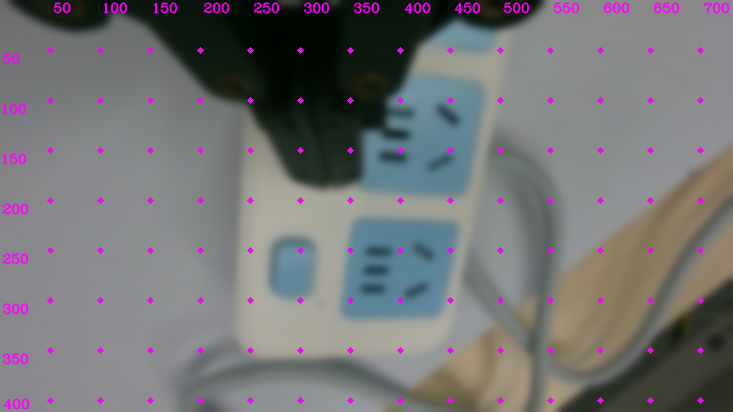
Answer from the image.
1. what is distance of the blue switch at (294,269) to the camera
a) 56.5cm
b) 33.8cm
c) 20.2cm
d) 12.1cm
d
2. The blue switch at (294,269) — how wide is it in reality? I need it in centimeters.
1.2cm
